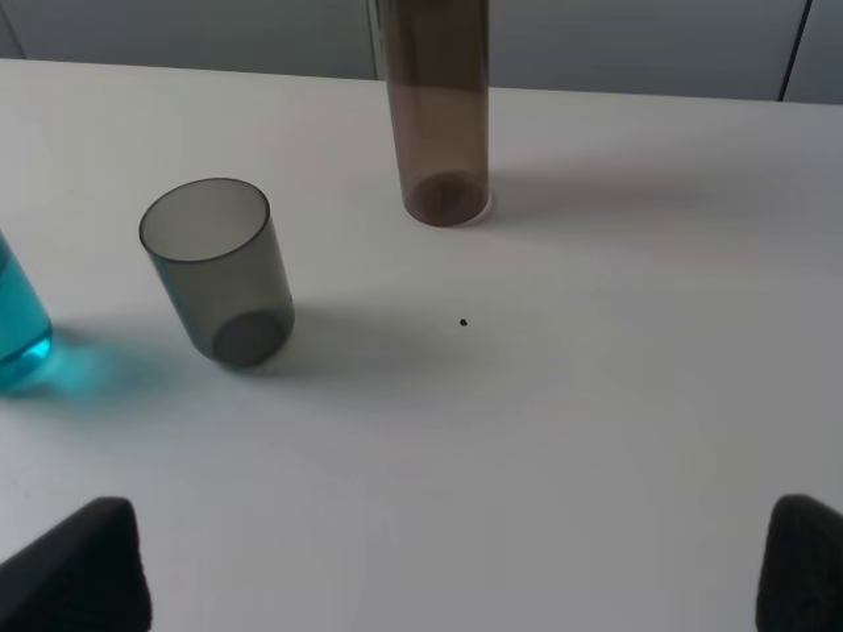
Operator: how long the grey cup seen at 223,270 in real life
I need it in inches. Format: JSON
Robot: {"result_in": 3.8}
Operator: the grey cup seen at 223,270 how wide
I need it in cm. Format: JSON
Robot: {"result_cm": 5.7}
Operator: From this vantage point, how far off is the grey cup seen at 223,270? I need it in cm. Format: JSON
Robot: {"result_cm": 36.8}
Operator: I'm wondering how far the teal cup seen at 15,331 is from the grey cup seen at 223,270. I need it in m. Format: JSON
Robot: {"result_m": 0.124}
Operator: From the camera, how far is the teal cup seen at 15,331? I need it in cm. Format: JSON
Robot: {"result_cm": 40.9}
